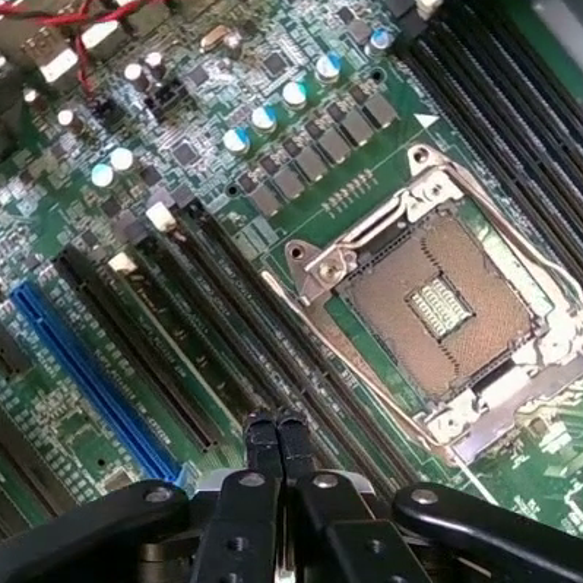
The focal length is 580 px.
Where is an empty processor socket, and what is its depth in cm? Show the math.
Location: (443, 301)
Opposite edges: (390, 245), (490, 367)
Size in the image = √((490 - 390)² + (367 - 245)²) = 158 px
True size ≈ 5.7 cm
Distance = focal length × true size / size in the image = 580 × 5.7 / 158 = 20.9 cm
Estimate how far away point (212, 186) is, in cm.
21.2
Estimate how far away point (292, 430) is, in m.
0.145
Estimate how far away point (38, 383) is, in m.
0.219
